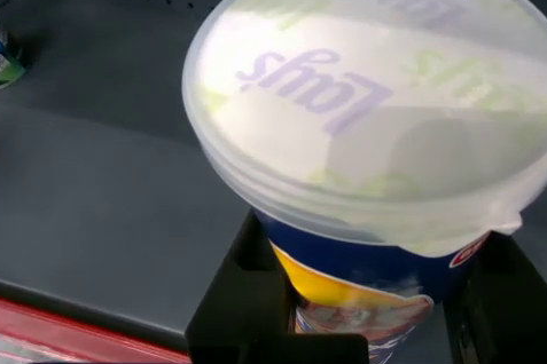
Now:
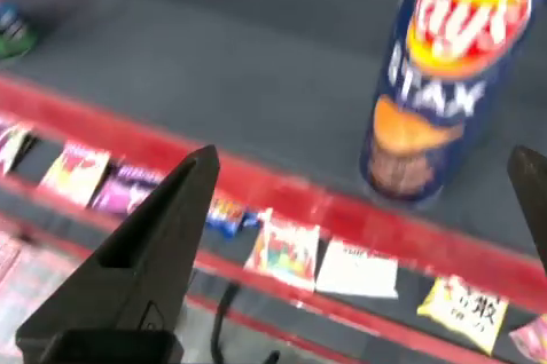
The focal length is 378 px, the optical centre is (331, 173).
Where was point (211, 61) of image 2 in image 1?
[115, 191]
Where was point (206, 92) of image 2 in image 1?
[107, 237]
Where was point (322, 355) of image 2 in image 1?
out of view
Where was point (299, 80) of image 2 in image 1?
[221, 207]
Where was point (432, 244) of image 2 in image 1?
out of view
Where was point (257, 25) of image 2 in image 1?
[172, 134]
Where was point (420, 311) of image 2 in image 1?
out of view
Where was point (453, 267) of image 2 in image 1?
out of view
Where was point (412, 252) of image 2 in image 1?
out of view
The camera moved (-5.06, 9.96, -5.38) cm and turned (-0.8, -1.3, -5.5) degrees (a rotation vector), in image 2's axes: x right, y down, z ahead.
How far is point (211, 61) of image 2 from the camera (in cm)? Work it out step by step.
In image 1: (115, 191)
Lens distortion: small
Without the rotation = (115, 191) rotated by (0.8, 1.3, 5.5) degrees = (126, 165)
Disparity in y = 165 − 61 = 104 px
Pixels from centre = 165 − 173 = -8 px
Depth = (focal length × move down − pixels from centre × move ahead) ÷ disparity = (378 × 9.96 − (-8) × (-5.38)) ÷ 104 = (3764.88 − 43.04) ÷ 104 = 3721.84 ÷ 104 = 35.8 cm
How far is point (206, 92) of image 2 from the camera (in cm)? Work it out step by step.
In image 1: (107, 237)
Lens distortion: small
Without the rotation = (107, 237) rotated by (0.8, 1.3, 5.5) degrees = (114, 210)
Disparity in y = 210 − 92 = 118 px
Pixels from centre = 210 − 173 = 37 px
Depth = (focal length × move down − pixels from centre × move ahead) ÷ disparity = (378 × 9.96 − 37 × (-5.38)) ÷ 118 = (3764.88 − (-199.06)) ÷ 118 = 3963.94 ÷ 118 = 33.6 cm
